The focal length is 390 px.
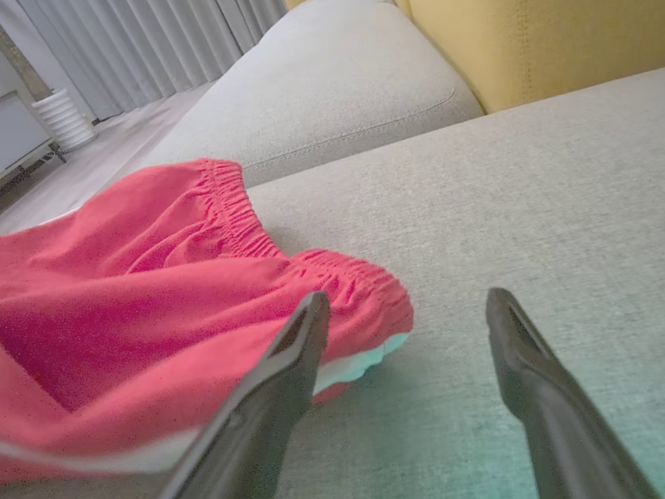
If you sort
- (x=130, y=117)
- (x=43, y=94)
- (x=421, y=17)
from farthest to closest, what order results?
1. (x=130, y=117)
2. (x=43, y=94)
3. (x=421, y=17)

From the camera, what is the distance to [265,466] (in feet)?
0.224

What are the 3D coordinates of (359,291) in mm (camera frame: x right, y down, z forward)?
(9, 14, 128)

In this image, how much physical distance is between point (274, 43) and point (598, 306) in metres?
1.264

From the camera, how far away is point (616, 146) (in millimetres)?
205

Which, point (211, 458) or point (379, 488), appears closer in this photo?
point (211, 458)

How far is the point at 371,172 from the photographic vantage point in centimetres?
29.4

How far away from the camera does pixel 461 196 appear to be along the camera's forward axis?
0.219 m

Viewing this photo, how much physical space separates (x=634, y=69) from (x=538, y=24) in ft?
0.385

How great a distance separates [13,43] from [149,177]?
363.3 cm

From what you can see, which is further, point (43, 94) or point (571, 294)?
point (43, 94)

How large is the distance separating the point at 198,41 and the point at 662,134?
12.721 ft

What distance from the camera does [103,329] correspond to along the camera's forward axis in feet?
0.543

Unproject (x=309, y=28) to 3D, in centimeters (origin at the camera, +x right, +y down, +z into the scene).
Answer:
(-6.4, -64.4, 120.1)

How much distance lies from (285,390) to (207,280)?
0.286 feet

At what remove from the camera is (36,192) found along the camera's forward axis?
254.5 centimetres

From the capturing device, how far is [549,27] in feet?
1.243

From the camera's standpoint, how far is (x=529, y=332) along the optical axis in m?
0.081

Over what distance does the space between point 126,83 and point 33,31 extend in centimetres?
72.1

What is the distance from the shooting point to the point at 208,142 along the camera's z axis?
612mm

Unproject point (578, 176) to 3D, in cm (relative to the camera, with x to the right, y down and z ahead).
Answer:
(13.2, -4.0, 19.5)

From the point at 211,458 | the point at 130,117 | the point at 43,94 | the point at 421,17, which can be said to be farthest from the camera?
the point at 130,117

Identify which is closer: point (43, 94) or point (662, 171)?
point (662, 171)
